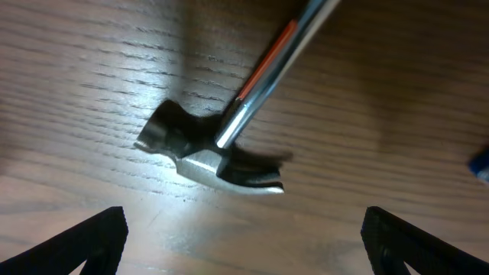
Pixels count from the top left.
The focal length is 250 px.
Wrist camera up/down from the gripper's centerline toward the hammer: Up.
